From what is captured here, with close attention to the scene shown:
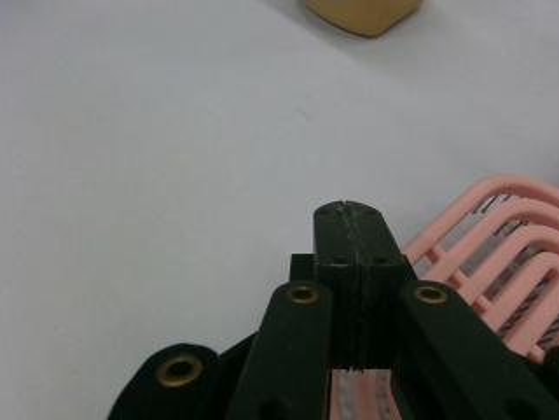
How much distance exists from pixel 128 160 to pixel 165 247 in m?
0.054

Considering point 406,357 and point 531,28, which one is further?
point 531,28

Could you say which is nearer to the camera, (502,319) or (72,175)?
(502,319)

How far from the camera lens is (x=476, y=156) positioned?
0.167m

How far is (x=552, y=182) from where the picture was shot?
15.6cm

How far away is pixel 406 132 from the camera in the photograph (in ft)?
0.588

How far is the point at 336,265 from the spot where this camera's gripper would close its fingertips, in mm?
35

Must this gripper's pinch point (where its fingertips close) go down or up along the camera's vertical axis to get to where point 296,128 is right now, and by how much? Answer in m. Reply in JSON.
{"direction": "up", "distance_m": 0.047}

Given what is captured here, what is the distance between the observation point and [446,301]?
2.60 inches

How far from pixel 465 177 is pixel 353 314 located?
11.4 cm

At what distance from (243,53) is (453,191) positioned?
0.464ft

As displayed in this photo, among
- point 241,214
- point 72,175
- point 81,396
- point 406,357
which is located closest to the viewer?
point 406,357

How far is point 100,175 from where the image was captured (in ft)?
0.611

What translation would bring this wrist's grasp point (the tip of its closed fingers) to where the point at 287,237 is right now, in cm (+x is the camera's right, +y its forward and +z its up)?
(-1.5, 4.6, -0.5)

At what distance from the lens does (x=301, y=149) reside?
0.180 m

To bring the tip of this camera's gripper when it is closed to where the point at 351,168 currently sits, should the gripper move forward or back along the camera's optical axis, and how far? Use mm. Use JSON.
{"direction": "forward", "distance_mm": 60}

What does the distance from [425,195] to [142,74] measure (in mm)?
169

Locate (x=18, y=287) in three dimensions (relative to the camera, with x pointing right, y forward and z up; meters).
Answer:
(-0.104, 0.160, -0.031)

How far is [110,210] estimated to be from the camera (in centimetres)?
17.5

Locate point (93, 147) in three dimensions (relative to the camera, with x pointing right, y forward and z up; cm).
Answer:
(-9.2, 19.6, 3.1)

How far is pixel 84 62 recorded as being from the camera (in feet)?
0.764

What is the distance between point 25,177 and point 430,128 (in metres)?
0.196

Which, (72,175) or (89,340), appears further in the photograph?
(72,175)

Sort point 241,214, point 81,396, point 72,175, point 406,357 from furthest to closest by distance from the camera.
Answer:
point 72,175, point 241,214, point 81,396, point 406,357

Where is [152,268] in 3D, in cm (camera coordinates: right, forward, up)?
(-5.1, 15.8, -2.4)

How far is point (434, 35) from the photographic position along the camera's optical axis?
21.4 centimetres

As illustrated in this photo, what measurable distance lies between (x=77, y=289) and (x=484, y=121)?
0.642 feet
